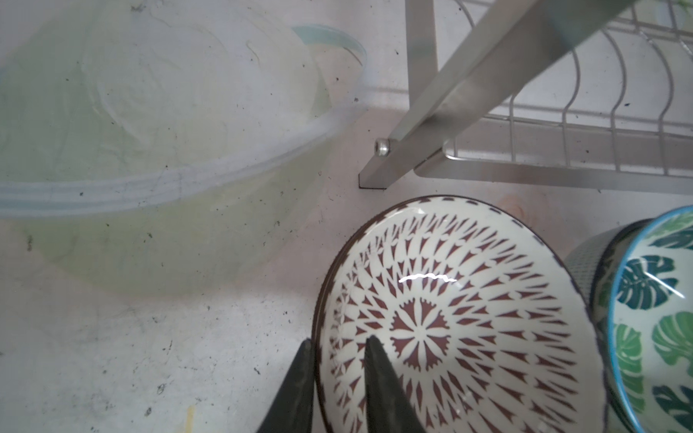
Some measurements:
Farther one, the surface at column 353, row 56 or the surface at column 179, row 406?

The surface at column 353, row 56

What's the distance to the surface at column 143, row 42 from the camera position? (Unit: cm)

16.2 cm

Find the depth of the surface at column 585, row 314. (Unit: cm)

10.2 cm

Depth of the surface at column 492, row 55 from the viewer? (Unit: cm)

6.0 cm

What is the distance between the camera and the surface at column 460, row 352? (Unit: cm)

12.8 cm

Quick one: depth of the surface at column 149, row 300? (Unit: cm)

14.8 cm

Estimate how far the surface at column 179, row 406 lies from the surface at column 143, row 42 in the physical scene. (Unit: cm)

20.8 cm

Length of the straight line joining the surface at column 353, row 56 and the surface at column 460, row 352? (Unit: cm)

18.8 cm

